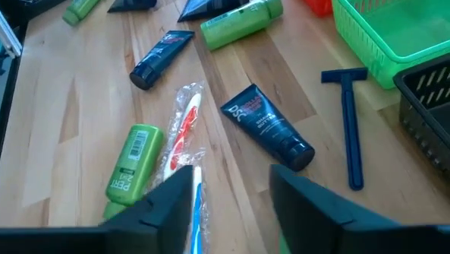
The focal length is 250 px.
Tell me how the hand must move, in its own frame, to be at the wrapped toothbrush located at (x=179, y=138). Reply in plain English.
The TCP reaches the wrapped toothbrush located at (x=179, y=138) after a tool-frame translation of 0.044 m left, 0.039 m down and 0.136 m forward.
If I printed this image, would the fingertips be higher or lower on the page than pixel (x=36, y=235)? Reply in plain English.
The fingertips are higher in the image.
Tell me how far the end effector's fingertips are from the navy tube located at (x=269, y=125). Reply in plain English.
The navy tube located at (x=269, y=125) lies roughly 0.113 m from the fingertips.
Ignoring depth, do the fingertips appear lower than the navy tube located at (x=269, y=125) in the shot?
Yep.
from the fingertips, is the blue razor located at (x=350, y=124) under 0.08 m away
nope
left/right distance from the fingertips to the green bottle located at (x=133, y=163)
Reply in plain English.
To line the gripper up with the green bottle located at (x=133, y=163), it needs to move 0.087 m left.
